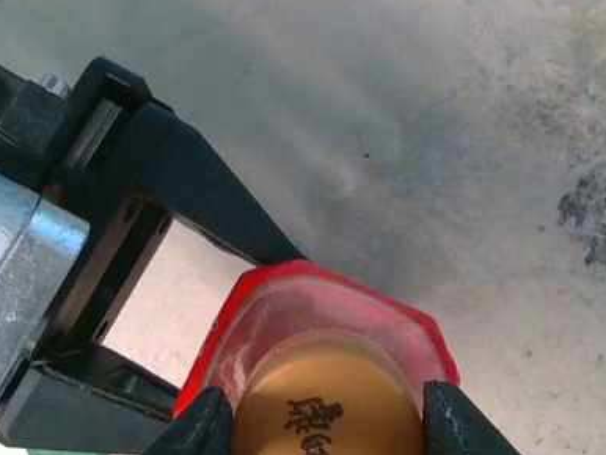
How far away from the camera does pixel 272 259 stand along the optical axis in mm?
162

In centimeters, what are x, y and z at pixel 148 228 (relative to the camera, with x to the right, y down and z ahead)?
(-4.4, 0.0, 17.8)

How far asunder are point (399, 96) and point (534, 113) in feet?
0.245

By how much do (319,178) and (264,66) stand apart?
0.070m

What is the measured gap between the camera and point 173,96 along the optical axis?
1.104ft

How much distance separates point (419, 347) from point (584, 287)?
0.208 metres

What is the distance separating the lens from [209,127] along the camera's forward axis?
333mm

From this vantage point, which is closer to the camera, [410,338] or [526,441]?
[410,338]

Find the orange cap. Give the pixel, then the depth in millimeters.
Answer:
[325, 449], 95 millimeters

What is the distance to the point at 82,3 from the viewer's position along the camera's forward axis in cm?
34.6

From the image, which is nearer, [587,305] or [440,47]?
[587,305]

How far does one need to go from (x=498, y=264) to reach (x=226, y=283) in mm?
141

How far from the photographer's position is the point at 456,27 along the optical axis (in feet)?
1.119

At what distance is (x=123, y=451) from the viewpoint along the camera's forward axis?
163mm

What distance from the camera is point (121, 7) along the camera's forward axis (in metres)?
0.346

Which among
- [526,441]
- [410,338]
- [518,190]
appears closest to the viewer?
[410,338]

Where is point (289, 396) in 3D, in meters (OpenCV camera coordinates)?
(-0.002, 0.026, 0.095)

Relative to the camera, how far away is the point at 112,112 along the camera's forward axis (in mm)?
155
